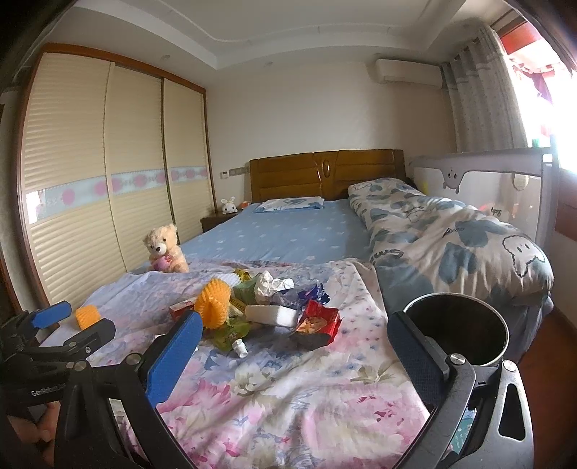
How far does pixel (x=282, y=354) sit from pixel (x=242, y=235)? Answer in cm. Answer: 113.1cm.
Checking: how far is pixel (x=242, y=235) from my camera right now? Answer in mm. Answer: 1365mm.
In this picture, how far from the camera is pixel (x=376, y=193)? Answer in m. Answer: 1.892m.
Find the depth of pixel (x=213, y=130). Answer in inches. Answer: 97.3in.
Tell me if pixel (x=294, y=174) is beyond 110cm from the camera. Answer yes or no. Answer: Yes.
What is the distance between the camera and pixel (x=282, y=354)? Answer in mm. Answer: 301mm.
